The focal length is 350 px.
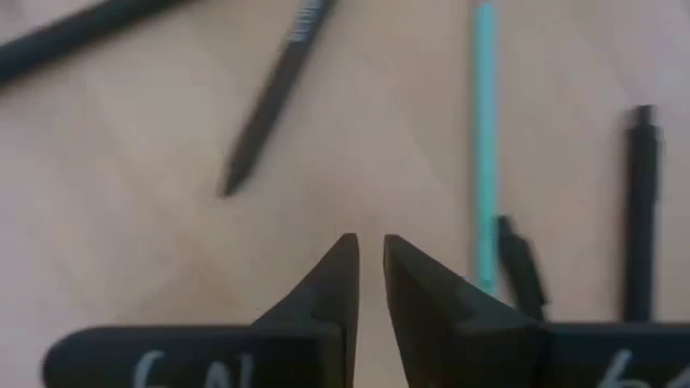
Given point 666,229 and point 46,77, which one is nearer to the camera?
point 46,77

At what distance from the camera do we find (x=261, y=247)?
138mm

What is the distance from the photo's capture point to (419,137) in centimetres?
14.6

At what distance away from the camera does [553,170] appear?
152 mm

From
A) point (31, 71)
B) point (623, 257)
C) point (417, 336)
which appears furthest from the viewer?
point (623, 257)

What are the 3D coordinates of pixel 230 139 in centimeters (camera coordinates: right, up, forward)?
(-4.5, 2.1, 13.8)

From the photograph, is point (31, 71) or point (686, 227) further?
point (686, 227)

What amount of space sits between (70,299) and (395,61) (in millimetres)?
157

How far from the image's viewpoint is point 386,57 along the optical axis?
0.145 m

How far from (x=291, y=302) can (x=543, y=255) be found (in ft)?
0.429

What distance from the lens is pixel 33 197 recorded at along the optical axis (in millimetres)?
130

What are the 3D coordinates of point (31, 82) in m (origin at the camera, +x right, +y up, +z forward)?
(-0.118, 0.042, 0.131)

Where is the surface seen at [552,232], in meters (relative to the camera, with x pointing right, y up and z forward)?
(0.091, -0.017, 0.151)

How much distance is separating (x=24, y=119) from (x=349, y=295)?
0.146 meters

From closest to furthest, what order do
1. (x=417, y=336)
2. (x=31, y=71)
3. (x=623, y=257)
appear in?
(x=417, y=336) < (x=31, y=71) < (x=623, y=257)

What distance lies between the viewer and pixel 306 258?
0.140m

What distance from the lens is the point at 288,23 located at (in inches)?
5.56

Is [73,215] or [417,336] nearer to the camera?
[417,336]

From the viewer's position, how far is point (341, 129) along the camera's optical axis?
0.142 meters

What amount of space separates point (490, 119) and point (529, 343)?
0.429 ft

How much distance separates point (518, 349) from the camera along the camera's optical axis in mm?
36

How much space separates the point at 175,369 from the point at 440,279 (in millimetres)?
51

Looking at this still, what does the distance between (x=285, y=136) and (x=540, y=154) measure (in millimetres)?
110
